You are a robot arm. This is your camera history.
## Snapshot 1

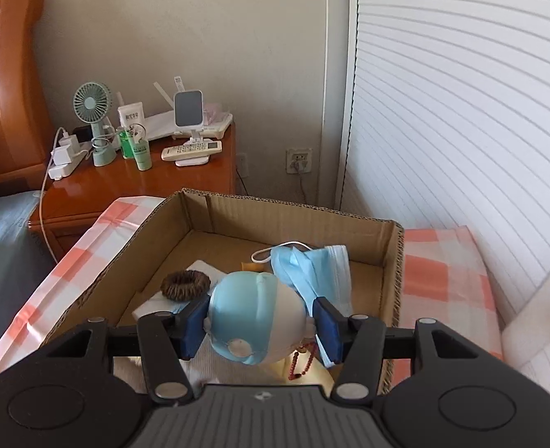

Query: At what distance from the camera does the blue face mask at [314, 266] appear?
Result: 234 millimeters.
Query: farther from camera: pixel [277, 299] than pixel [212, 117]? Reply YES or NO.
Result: NO.
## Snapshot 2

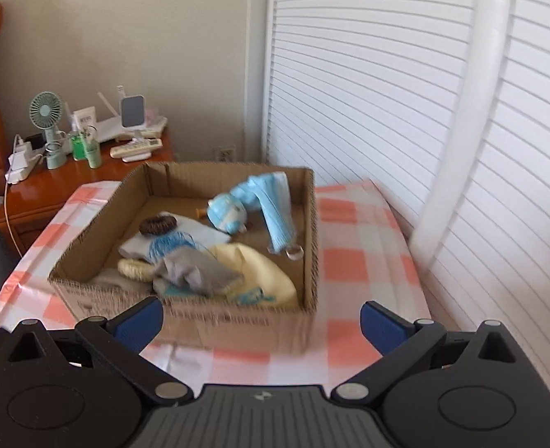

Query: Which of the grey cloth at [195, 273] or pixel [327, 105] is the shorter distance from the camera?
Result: The grey cloth at [195, 273].
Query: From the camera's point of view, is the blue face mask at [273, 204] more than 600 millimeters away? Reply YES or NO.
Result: NO.
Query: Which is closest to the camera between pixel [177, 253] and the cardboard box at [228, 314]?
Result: The cardboard box at [228, 314].
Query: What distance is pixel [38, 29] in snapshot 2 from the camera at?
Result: 571 millimeters.
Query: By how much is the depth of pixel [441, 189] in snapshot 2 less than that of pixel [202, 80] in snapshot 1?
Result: 437 millimeters.
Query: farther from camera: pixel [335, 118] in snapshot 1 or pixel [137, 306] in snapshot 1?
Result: Pixel [335, 118] in snapshot 1.
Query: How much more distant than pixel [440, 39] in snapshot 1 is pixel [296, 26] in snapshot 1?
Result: 354 millimeters.
